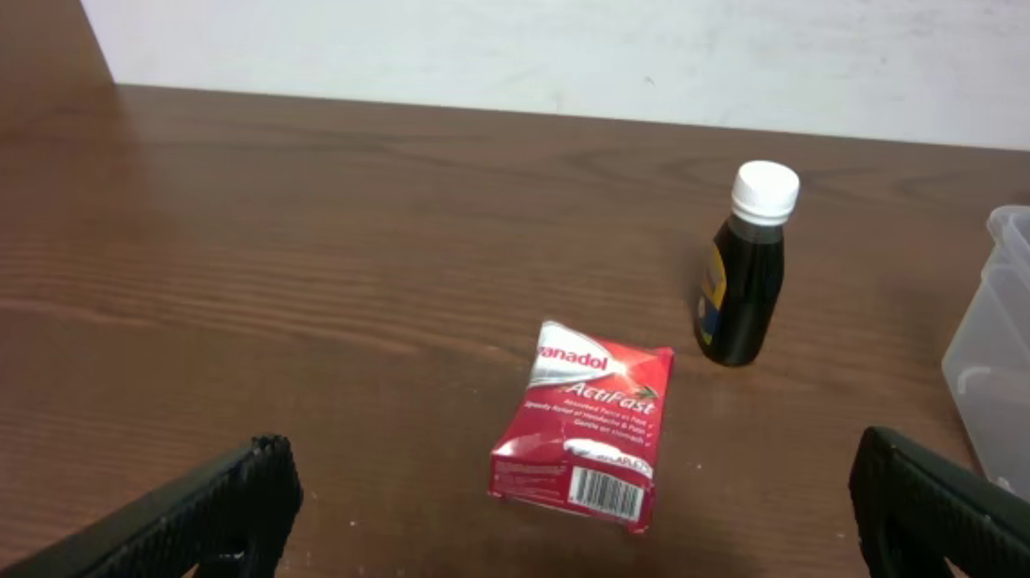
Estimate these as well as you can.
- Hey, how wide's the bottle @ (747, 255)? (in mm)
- Approximately 36 mm.
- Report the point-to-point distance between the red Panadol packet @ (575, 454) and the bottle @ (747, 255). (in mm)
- Approximately 126 mm.
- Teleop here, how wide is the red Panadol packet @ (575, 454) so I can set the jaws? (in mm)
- Approximately 61 mm.
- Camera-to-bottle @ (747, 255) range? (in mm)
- Approximately 286 mm.
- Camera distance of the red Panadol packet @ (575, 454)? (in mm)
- Approximately 241 mm.
